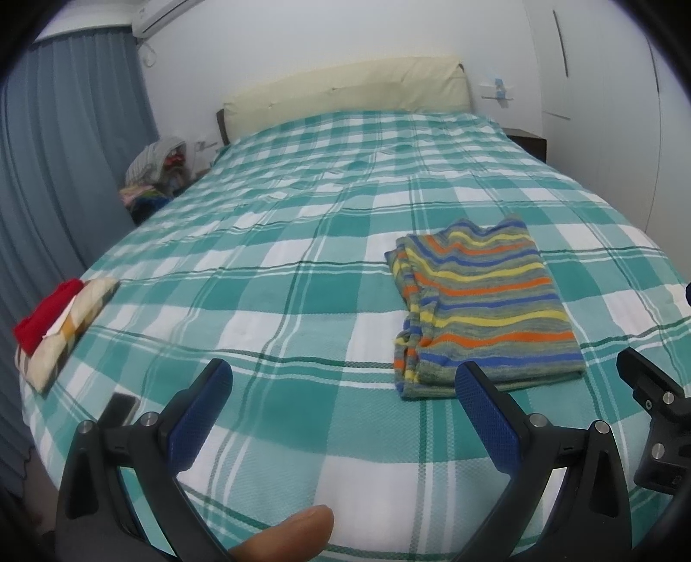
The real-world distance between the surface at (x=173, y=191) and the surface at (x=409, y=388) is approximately 93 in.
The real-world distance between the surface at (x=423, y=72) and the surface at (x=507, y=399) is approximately 69 in.
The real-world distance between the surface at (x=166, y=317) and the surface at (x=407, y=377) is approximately 15 in.
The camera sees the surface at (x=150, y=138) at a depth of 65 in.
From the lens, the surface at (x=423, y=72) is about 46 in away.
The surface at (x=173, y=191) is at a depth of 72 in.
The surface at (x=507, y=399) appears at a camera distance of 3 in.
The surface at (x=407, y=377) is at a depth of 8 in.
